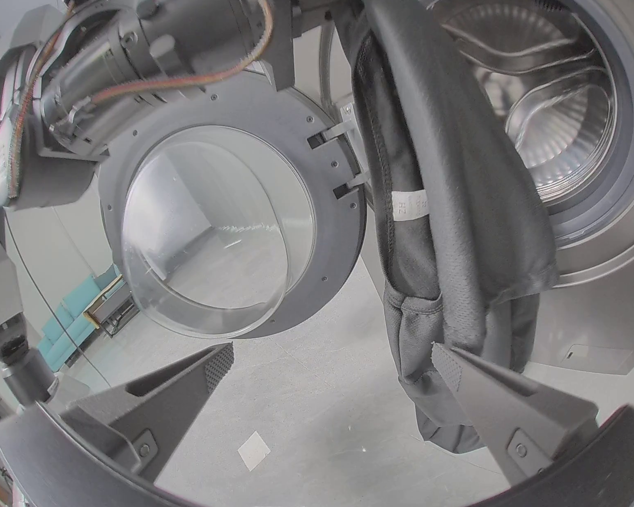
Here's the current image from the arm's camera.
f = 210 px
Distance, the spot at pixel (x=383, y=357) to the spot at pixel (x=218, y=173), in mm? A rough figure will do. 548 mm
Distance of the spot at pixel (x=310, y=379) from the lens, in mm? A rough figure will do. 562 mm
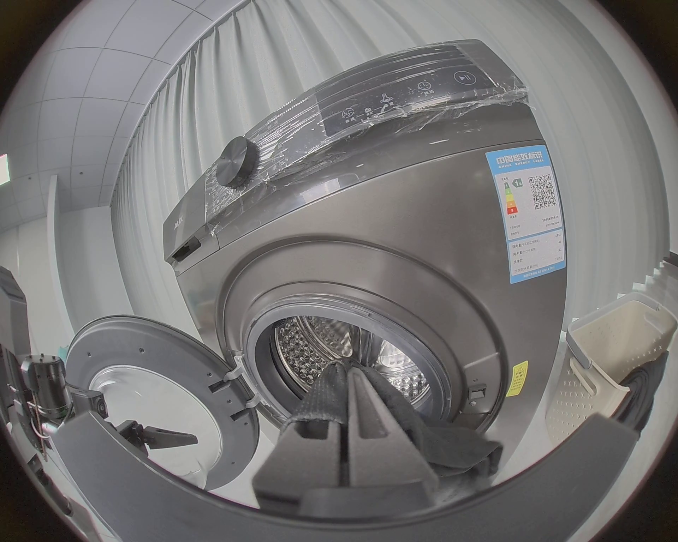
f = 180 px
Distance, the spot at pixel (x=375, y=155) to the spot at pixel (x=469, y=240), in mm? A rough figure will do. 105 mm
Distance of the spot at pixel (x=495, y=268) from the lens, in mm? A rough figure will do. 129 mm
